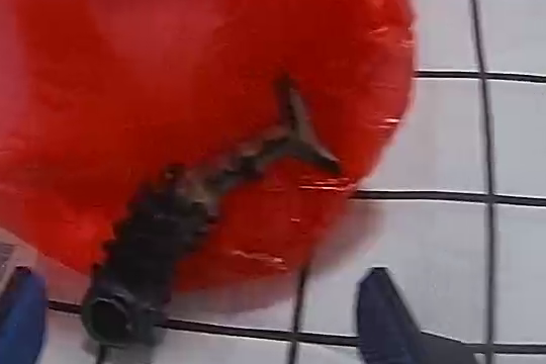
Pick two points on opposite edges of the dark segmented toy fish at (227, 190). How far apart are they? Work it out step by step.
Real size ≈ 7.2 cm
Opposite edges: (86, 328), (307, 114)
Apparent size = sqrt((307 - 86)^2 + (328 - 114)^2) = 308 px
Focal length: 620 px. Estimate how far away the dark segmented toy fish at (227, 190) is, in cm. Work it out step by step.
Distance from the camera = focal length * real size / apparent size = 620 * 7.2 / 308 = 14.5 cm
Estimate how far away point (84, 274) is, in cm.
15.3
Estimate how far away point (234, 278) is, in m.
0.146
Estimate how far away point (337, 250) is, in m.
0.150
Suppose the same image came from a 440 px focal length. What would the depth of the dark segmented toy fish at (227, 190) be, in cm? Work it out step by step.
Distance from the camera = focal length * real size / apparent size = 440 * 7.2 / 308 = 10.3 cm
